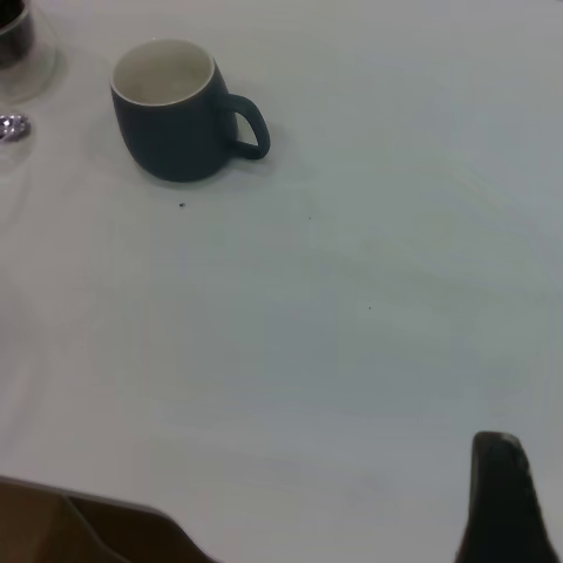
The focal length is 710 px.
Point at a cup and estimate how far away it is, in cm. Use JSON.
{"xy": [177, 112], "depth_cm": 53.8}
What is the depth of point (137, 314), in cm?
54.1
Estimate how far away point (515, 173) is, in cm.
61.2
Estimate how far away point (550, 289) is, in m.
0.550
